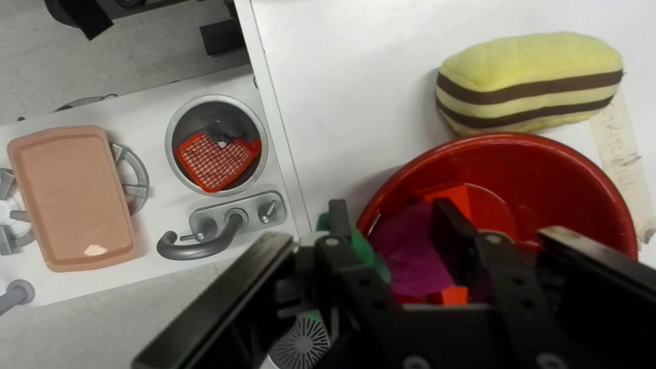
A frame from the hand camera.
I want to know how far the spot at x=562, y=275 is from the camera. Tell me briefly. Somewhere near 0.109m.
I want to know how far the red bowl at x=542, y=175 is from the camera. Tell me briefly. Somewhere near 0.202m.
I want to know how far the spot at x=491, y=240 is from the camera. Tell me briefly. Somewhere near 0.124m.
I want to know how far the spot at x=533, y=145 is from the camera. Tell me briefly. Somewhere near 0.183m.
